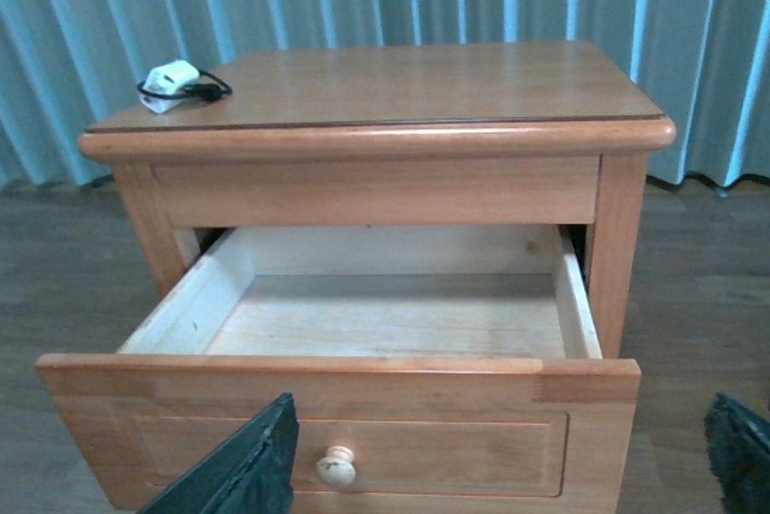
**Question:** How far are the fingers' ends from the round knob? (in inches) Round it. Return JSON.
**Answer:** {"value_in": 11}

